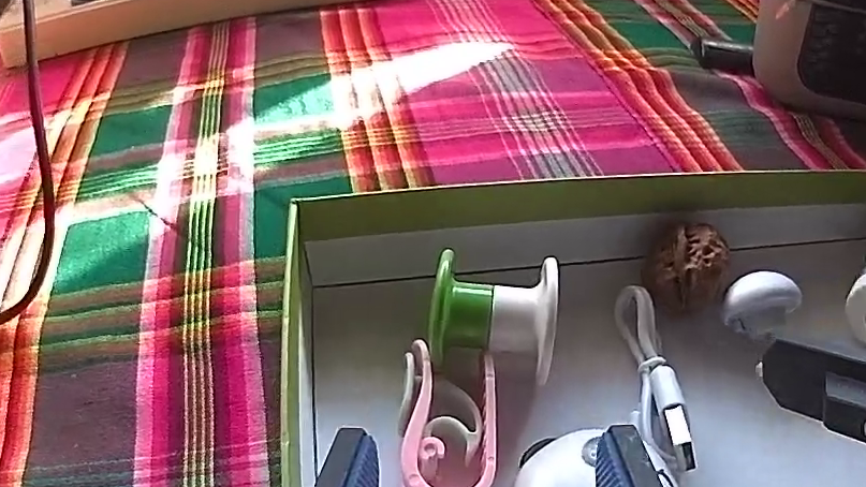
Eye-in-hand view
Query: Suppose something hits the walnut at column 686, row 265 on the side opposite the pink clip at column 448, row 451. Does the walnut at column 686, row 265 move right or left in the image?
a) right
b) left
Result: b
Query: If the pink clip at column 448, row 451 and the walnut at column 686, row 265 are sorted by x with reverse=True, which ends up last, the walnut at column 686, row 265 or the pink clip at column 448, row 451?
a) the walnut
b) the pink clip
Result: b
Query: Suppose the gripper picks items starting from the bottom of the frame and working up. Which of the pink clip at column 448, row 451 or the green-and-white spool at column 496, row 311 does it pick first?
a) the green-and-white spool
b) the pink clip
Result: b
